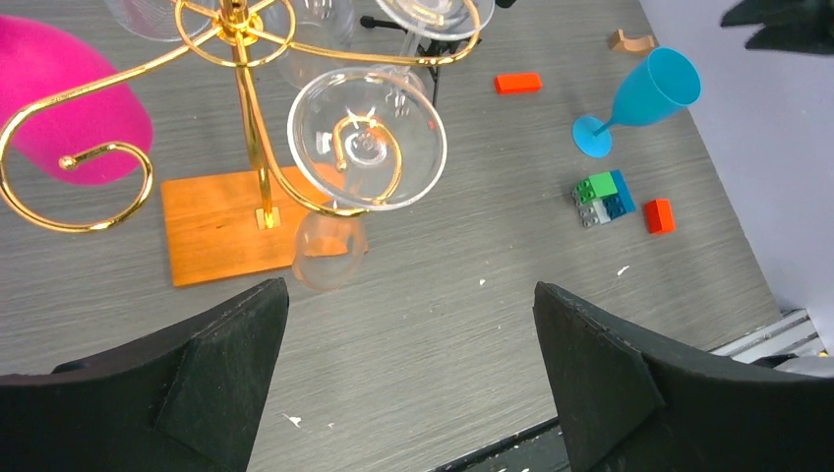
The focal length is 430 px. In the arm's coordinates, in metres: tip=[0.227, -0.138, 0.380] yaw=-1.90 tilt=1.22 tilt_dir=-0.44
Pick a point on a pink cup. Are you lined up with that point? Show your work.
Pink cup: pixel (50, 63)
Going straight down, the gripper lands at: (321, 355)
Error right in the picture ≈ -0.175 m
Error up in the picture ≈ 0.132 m
Picture right, in the arm's axes = (cos(yaw), sin(yaw)) = (cos(-1.90), sin(-1.90)) = (-0.323, -0.946)
Picture up, in the arm's axes = (-sin(yaw), cos(yaw)) = (0.946, -0.323)
Move = error right × picture right + error up × picture up = -0.175 × (-0.323, -0.946) + 0.132 × (0.946, -0.323) = (0.181, 0.123) m
New position = tip + move = (0.227, -0.138) + (0.181, 0.123) = (0.408, -0.015) m
Length of the move = √(0.181² + 0.123²) = 0.219 m
Lined up (within 0.02 m)? 0.219 ≥ 0.02, so no
